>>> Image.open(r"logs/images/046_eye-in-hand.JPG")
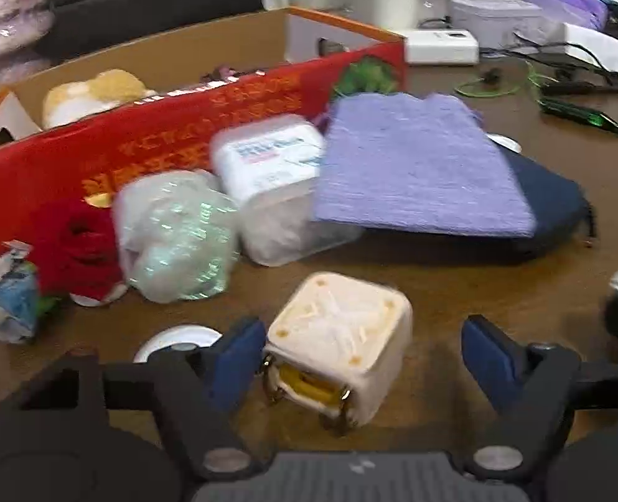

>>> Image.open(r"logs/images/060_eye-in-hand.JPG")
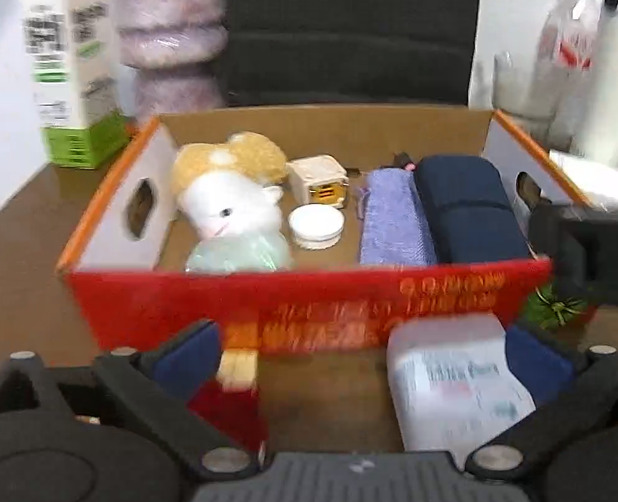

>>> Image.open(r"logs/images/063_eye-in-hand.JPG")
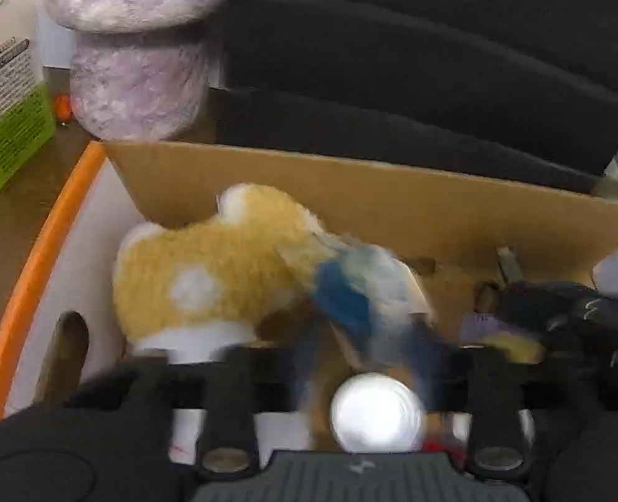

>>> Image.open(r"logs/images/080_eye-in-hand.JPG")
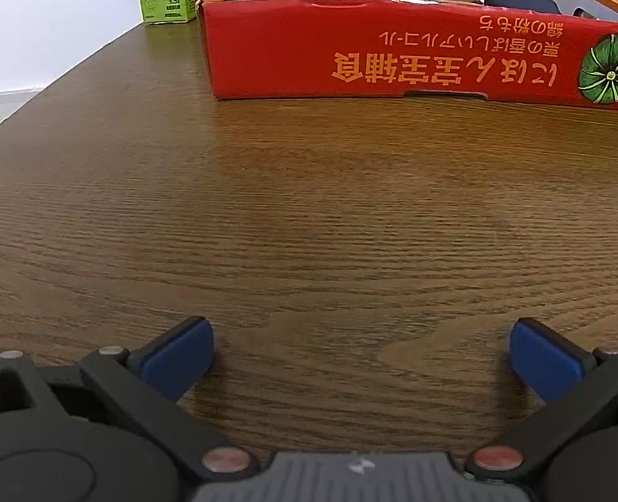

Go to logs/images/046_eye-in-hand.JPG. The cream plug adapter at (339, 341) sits 148 mm from the camera.
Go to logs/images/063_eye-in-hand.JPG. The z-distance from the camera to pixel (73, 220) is 184 mm.
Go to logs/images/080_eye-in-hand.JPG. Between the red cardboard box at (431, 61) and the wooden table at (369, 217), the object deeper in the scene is the red cardboard box.
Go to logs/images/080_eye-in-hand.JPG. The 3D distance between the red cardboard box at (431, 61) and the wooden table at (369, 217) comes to 136 mm.
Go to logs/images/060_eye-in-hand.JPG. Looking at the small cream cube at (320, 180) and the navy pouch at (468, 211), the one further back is the small cream cube.
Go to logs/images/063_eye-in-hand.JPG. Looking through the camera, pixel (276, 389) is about 91 mm away.
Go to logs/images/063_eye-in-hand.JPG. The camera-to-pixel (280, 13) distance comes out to 226 mm.
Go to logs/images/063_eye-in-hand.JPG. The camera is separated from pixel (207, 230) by 198 mm.
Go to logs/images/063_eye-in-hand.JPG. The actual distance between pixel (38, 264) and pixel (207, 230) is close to 75 mm.
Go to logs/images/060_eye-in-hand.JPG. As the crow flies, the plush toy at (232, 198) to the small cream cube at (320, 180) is 81 mm.
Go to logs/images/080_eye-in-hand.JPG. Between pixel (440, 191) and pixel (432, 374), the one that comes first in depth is pixel (432, 374).
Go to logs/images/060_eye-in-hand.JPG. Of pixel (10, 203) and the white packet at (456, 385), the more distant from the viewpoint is pixel (10, 203).
